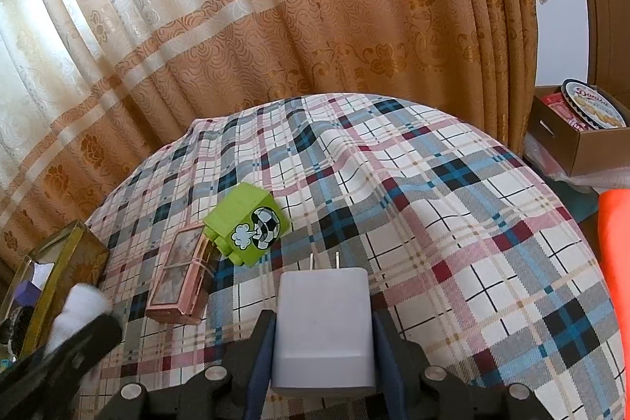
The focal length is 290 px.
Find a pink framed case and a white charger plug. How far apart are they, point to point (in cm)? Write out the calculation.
Pink framed case: at (182, 278), depth ≈ 16.6 cm
White charger plug: at (323, 333), depth ≈ 10.5 cm
Offset in the image plane ≈ 8.8 cm
Depth offset = 16.6 − 10.5 = 6.1 cm
Straight-line distance = √(offset in the image plane² + depth offset²) = √(8.8² + 6.1²) = 10.7 cm
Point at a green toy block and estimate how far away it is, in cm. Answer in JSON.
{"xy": [249, 231], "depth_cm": 16.5}
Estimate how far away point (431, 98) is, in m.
0.609
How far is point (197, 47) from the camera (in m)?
0.386
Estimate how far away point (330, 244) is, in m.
0.163
